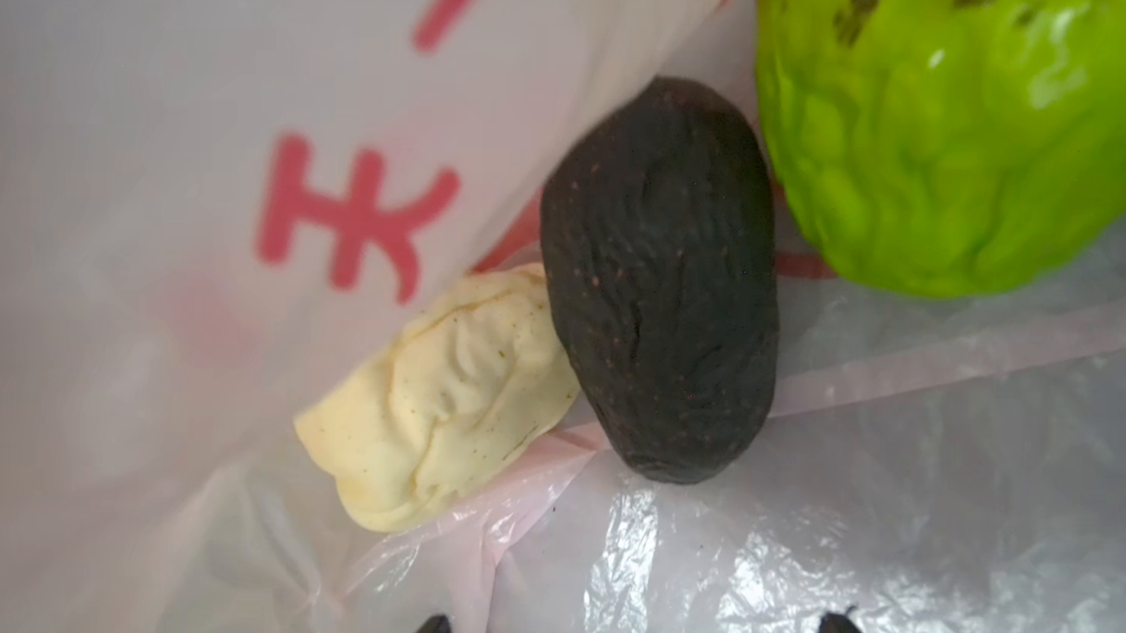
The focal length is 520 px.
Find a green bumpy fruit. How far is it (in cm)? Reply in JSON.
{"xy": [1007, 58], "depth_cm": 6.0}
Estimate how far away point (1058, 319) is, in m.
0.111
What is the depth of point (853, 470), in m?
0.131
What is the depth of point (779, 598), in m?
0.140
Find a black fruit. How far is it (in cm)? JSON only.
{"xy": [655, 201], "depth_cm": 9.5}
